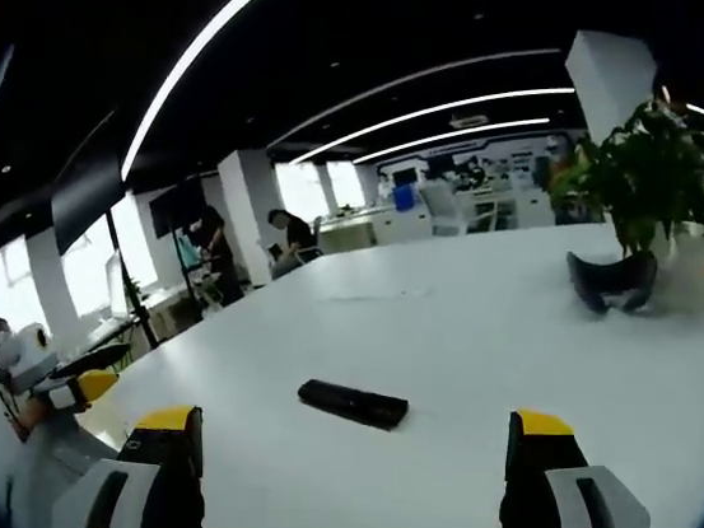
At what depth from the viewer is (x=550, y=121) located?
384.5 cm

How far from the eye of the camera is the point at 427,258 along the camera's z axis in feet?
2.705

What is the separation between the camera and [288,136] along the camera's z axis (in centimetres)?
429.7

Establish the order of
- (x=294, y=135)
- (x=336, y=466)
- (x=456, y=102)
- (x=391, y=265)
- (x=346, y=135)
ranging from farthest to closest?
(x=346, y=135) > (x=294, y=135) > (x=456, y=102) > (x=391, y=265) > (x=336, y=466)

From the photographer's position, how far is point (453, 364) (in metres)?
0.309

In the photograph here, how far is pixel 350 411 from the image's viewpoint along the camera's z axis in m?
0.269

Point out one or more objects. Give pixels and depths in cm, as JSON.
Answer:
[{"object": "remote", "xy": [352, 403], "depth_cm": 27.2}]

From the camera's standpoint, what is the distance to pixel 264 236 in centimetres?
412.0

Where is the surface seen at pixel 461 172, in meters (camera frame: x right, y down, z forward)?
(2.183, -1.874, 4.876)

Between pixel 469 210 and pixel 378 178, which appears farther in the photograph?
pixel 378 178

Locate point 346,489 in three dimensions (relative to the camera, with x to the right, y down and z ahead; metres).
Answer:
(-0.005, 0.195, 0.173)

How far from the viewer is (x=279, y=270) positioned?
3.209m

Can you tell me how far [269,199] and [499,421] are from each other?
4.531 metres

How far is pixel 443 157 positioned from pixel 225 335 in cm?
557.0

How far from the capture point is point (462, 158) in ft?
17.116

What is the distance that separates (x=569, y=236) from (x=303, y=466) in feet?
3.034

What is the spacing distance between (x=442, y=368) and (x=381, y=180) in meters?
5.802

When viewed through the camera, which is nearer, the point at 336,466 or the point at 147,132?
the point at 336,466
